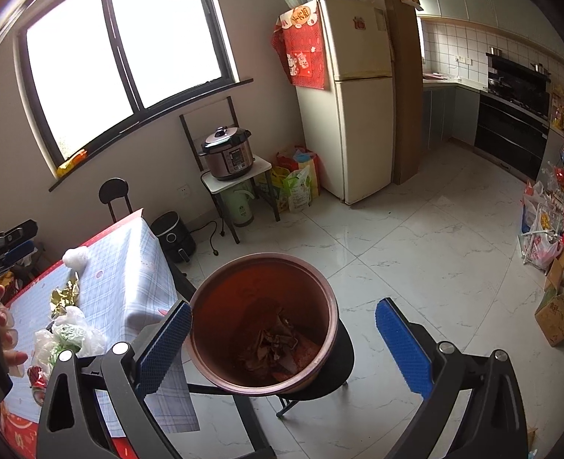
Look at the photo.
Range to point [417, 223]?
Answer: The range from the camera to point [417, 223] is 1.31 meters.
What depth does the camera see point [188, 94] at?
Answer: Seen from the camera, point [188, 94] lies at a depth of 1.27 meters.
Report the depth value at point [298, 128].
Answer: From the viewpoint of this photo, point [298, 128] is 1.68 meters away.
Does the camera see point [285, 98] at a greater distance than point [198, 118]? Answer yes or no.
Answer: Yes
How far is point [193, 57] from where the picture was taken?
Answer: The camera is separated from point [193, 57] by 1.16 meters.
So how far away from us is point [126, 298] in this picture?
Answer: The z-distance from the camera to point [126, 298] is 0.32 meters.
